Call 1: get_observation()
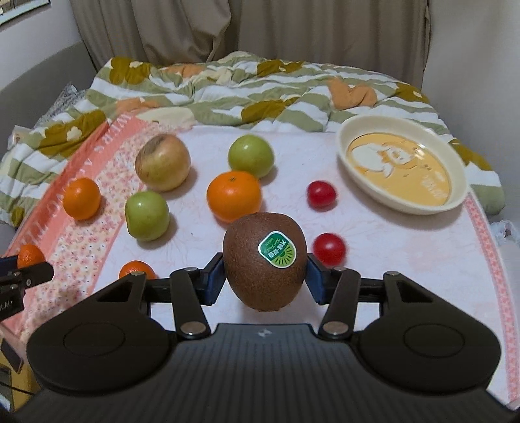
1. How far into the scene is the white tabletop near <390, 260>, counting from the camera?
21.6 centimetres.
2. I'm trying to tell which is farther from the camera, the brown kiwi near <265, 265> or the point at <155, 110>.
The point at <155, 110>.
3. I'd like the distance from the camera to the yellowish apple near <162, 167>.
25.7 centimetres.
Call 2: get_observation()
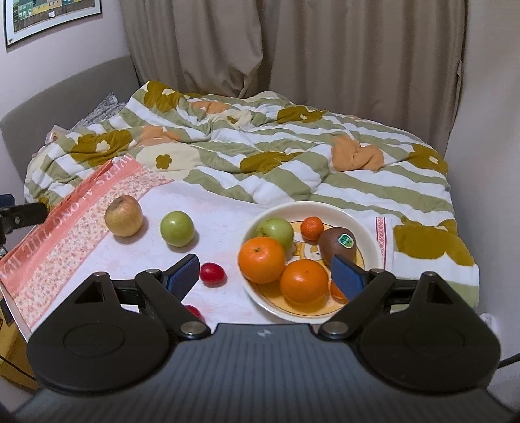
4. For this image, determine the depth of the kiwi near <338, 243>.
30.9 centimetres.
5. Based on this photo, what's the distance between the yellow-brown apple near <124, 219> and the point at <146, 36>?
162.3 centimetres.
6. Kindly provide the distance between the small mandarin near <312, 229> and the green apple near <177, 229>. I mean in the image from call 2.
19.8 centimetres.
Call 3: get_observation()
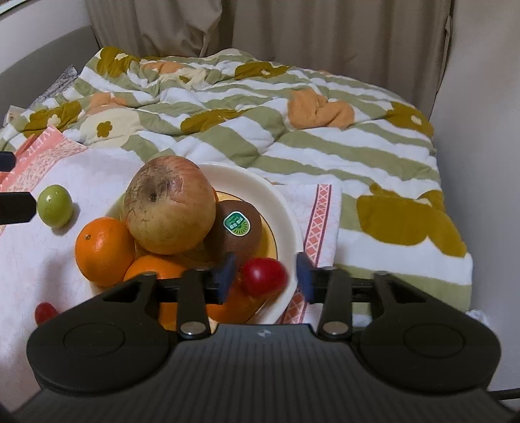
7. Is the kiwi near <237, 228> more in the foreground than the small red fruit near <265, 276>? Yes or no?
No.
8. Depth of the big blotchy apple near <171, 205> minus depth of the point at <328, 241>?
-8.4 centimetres.
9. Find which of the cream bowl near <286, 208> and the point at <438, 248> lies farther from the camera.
The point at <438, 248>.
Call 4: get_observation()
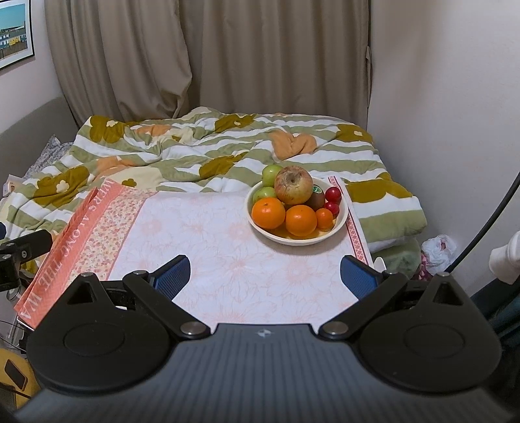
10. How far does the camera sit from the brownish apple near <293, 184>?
42.3 centimetres.
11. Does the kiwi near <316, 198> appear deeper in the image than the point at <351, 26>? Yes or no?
No.
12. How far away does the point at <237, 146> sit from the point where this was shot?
107.7 centimetres.
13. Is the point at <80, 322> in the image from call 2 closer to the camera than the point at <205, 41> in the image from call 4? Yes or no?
Yes.
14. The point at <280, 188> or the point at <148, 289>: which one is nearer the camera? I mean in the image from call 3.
The point at <148, 289>.
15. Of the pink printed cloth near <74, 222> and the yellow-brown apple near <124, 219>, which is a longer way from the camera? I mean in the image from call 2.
The pink printed cloth.
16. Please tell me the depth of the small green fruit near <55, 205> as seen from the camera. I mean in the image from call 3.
21.4 centimetres.
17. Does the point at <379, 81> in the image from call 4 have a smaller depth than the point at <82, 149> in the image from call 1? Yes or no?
No.
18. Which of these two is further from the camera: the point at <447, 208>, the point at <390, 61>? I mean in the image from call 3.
The point at <390, 61>.
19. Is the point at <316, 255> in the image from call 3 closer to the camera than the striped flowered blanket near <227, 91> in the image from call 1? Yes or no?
Yes.
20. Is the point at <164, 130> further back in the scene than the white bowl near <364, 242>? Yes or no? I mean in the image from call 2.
Yes.
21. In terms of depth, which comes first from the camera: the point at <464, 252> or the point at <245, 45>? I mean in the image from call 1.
The point at <464, 252>.
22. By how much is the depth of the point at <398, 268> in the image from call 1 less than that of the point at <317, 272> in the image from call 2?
5.9 centimetres.
